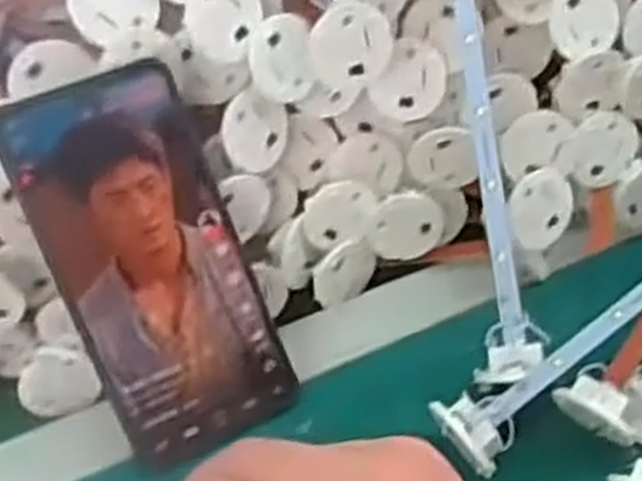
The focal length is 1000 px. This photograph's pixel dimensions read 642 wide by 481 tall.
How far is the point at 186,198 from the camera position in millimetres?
443

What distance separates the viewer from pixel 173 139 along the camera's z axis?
1.446 feet

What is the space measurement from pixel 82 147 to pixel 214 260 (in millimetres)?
72

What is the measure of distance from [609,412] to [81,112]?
25.1cm

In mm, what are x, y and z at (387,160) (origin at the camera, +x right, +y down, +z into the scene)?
(35, -41, 511)

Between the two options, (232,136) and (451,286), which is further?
(451,286)

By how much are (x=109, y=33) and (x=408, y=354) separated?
0.20 metres

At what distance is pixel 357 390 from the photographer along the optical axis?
1.512 ft

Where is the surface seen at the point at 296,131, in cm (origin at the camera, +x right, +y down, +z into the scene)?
(-1.1, -5.4, 50.4)

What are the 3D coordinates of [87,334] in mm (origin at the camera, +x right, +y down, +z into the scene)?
(-96, 40, 430)

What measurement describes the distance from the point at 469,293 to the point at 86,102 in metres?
0.20

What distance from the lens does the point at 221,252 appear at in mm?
448

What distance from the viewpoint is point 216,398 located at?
1.469 ft

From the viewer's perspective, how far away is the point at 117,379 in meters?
0.43

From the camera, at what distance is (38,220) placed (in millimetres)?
424

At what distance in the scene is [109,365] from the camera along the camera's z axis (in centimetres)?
43.4

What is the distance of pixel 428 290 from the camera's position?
1.677 feet

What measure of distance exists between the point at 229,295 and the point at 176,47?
0.11 metres
